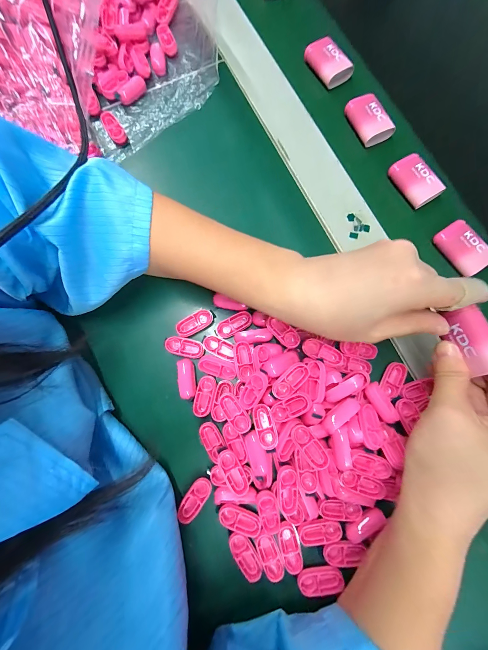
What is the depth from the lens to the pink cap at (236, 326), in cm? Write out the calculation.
Edge pixels: (217, 334), (251, 315)
Physical span across the line of sight ~ 3.5 cm
Span in the image = sqrt((251 - 217)**2 + (334 - 315)**2) = 39 px
Focal length ~ 270 px
Depth = focal length * physical span / span in the image = 270 * 3.5 / 39 = 24.2 cm
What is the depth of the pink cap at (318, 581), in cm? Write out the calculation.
Edge pixels: (297, 584), (343, 579)
Physical span across the line of sight ~ 3.5 cm
Span in the image = sqrt((343 - 297)**2 + (584 - 579)**2) = 46 px
Depth = focal length * physical span / span in the image = 270 * 3.5 / 46 = 20.5 cm
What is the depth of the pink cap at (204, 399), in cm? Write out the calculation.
Edge pixels: (209, 375), (199, 417)
Physical span across the line of sight ~ 3.7 cm
Span in the image = sqrt((209 - 199)**2 + (417 - 375)**2) = 43 px
Depth = focal length * physical span / span in the image = 270 * 3.7 / 43 = 23.2 cm
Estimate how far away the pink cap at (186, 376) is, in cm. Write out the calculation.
Edge pixels: (184, 358), (188, 400)
Physical span across the line of sight ~ 3.6 cm
Span in the image = sqrt((188 - 184)**2 + (400 - 358)**2) = 42 px
Depth = focal length * physical span / span in the image = 270 * 3.6 / 42 = 23.1 cm
